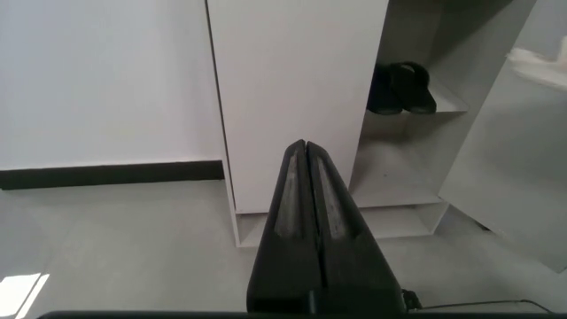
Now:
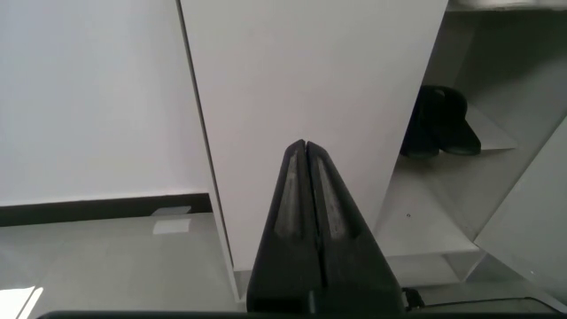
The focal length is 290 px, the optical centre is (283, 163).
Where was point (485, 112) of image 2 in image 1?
[445, 84]
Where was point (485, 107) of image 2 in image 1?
[446, 80]
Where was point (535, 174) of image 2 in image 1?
[480, 129]
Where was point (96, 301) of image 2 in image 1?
[115, 246]
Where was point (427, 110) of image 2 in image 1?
[396, 80]
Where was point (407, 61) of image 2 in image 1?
[367, 28]
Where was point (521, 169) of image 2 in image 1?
[470, 127]
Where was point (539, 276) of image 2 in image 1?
[486, 216]
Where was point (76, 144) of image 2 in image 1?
[99, 112]
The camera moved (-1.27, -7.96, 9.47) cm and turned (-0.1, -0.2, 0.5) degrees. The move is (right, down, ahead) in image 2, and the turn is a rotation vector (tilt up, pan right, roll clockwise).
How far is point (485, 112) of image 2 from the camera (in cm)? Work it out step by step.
In image 1: (445, 84)
Lens distortion: small
Corrected for the turn = (445, 84) rotated by (0.1, 0.2, -0.5) degrees = (446, 82)
Parallax in x = 446 - 485 = -39 px
Pixels from centre = 446 - 283 = 163 px
Depth = (focal length * move right - pixels from centre * move ahead) / parallax = (290 * (-1.27) - 163 * 9.47) / (-39) = (-368.3 - 1543.61) / (-39) = -1911.91 / (-39) = 49.0 cm
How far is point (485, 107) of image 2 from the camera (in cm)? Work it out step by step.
In image 1: (446, 80)
Lens distortion: small
Corrected for the turn = (446, 80) rotated by (0.1, 0.2, -0.5) degrees = (447, 78)
Parallax in x = 447 - 485 = -38 px
Pixels from centre = 447 - 283 = 164 px
Depth = (focal length * move right - pixels from centre * move ahead) / parallax = (290 * (-1.27) - 164 * 9.47) / (-38) = (-368.3 - 1553.08) / (-38) = -1921.38 / (-38) = 50.6 cm
